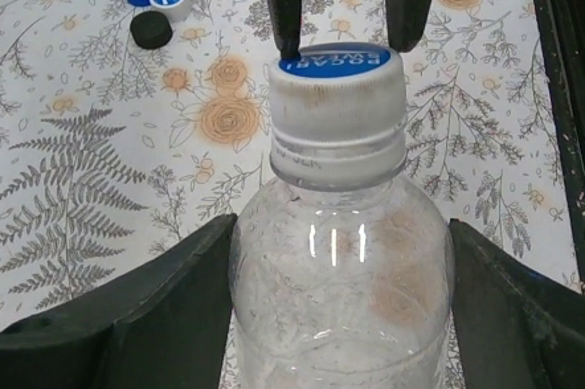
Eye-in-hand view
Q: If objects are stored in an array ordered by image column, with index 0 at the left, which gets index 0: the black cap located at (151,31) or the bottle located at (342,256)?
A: the black cap
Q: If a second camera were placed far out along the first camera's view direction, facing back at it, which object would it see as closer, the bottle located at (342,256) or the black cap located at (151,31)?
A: the black cap
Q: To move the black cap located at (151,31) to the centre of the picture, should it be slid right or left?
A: right
